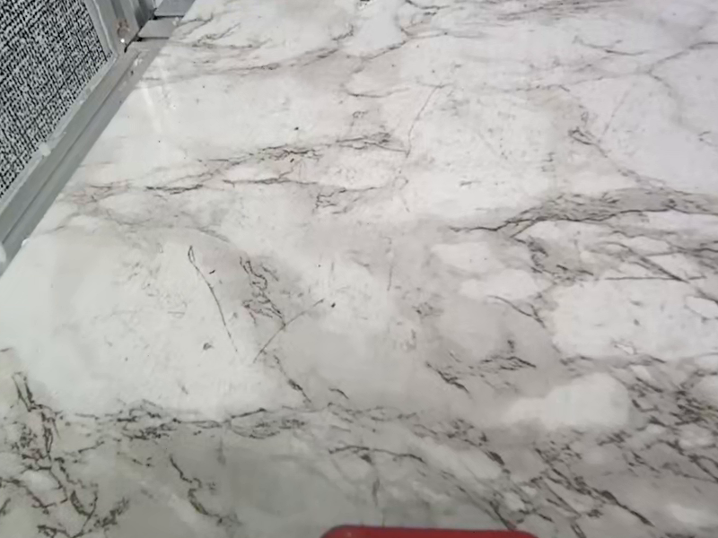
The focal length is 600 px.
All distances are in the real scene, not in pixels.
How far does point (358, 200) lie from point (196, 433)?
4.56 inches

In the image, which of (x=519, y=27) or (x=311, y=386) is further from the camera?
(x=519, y=27)

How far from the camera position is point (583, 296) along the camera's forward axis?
23.0cm

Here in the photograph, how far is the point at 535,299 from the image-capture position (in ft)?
0.755

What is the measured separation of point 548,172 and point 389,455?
0.136 m

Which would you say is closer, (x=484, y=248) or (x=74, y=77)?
(x=484, y=248)

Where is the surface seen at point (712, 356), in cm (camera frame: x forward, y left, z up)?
(21.5, -10.8, -2.5)

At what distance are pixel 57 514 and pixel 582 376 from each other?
174 millimetres

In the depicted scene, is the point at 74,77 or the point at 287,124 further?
the point at 74,77

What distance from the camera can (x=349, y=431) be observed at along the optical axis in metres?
0.199

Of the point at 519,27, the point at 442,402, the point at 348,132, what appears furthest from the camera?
the point at 519,27

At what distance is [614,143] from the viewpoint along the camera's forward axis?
27.8cm

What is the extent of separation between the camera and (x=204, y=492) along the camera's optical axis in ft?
0.615

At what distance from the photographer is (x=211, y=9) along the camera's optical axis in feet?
1.265

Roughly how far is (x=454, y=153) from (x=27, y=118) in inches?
10.89

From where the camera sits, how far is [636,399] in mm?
206

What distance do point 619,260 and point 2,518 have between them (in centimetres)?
23.0

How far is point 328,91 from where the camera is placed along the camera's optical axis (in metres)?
0.314

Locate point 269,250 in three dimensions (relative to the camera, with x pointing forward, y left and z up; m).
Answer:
(0.247, 0.038, 0.007)

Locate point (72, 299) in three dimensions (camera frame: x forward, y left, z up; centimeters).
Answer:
(23.8, 12.1, -1.2)

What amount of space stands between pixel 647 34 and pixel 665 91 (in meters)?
0.045

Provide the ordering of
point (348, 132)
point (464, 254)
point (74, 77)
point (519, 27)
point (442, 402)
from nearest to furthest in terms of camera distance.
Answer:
point (442, 402) < point (464, 254) < point (348, 132) < point (519, 27) < point (74, 77)

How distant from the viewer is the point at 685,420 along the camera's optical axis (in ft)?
0.664
